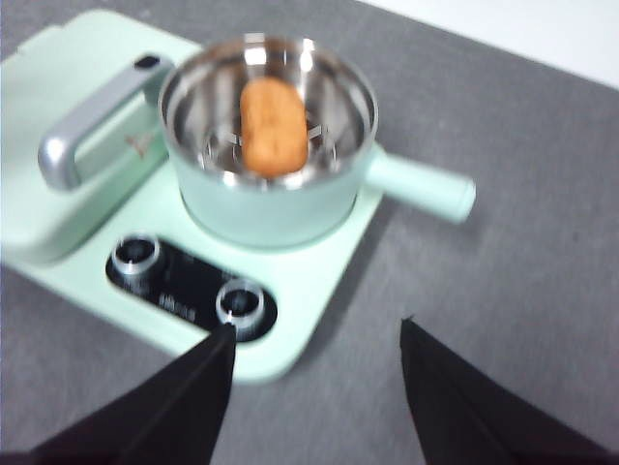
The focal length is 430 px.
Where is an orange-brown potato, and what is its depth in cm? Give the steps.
Position in the image: (274, 128)
Endpoints: (242, 128), (306, 126)
Apparent size = √((306 − 242)² + (128 − 126)²) = 64 px
Actual size ≈ 4.9 cm
Depth = focal length × actual size ÷ apparent size = 430 × 4.9 ÷ 64 = 32.9 cm
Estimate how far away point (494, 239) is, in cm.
44.5
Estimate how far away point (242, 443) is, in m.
0.322
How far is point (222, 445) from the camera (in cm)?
32.0
